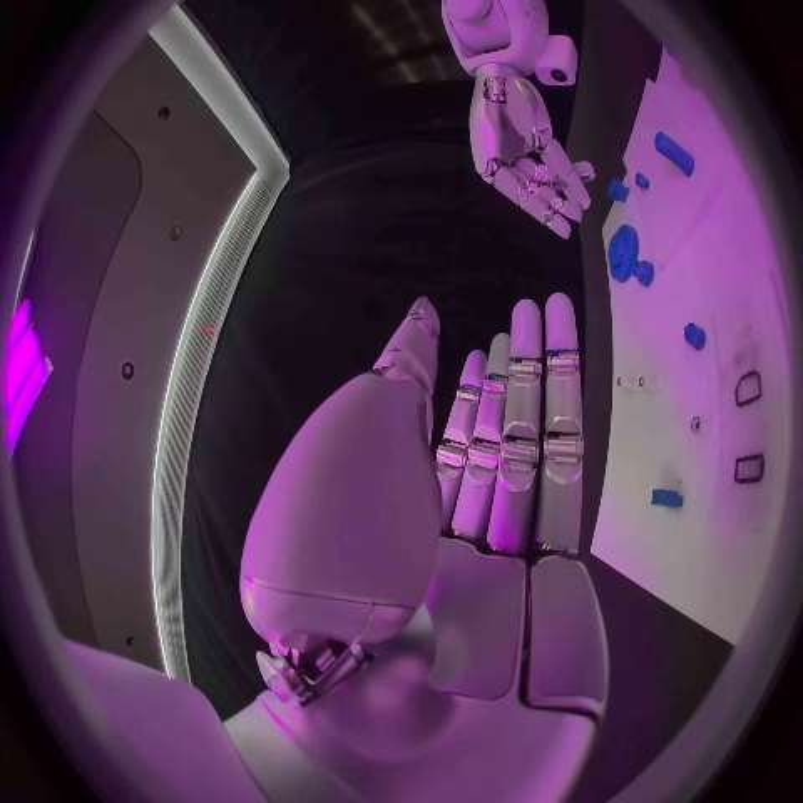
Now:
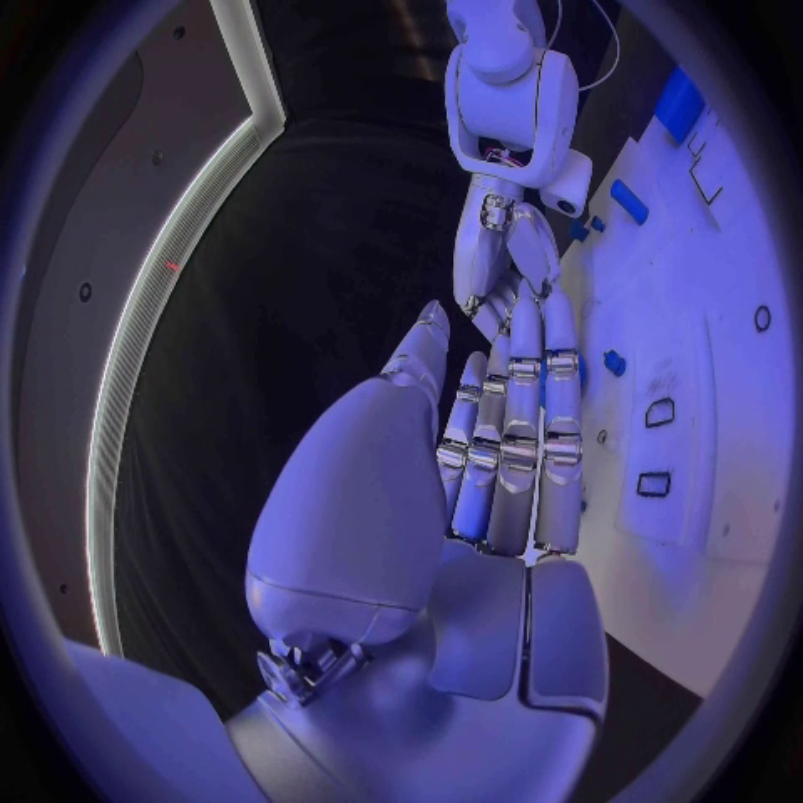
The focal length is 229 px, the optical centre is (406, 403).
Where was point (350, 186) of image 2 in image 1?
[365, 208]
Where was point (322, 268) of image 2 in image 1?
[354, 296]
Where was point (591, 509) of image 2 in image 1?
[687, 502]
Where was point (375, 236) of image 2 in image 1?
[401, 251]
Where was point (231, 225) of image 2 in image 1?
[256, 277]
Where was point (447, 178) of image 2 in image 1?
[458, 172]
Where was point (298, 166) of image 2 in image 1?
[309, 203]
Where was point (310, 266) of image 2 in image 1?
[342, 298]
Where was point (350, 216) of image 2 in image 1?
[372, 237]
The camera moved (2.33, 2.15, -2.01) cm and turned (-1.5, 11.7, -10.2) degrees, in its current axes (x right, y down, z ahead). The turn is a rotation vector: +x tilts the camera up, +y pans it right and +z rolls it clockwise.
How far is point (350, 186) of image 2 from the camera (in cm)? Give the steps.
Match in image 1: (365, 208)
Lens distortion: too large to triangulate
Depth ~ 70.4 cm
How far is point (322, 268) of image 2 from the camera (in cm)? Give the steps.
Match in image 1: (354, 296)
Lens distortion: too large to triangulate
Depth ~ 67.0 cm
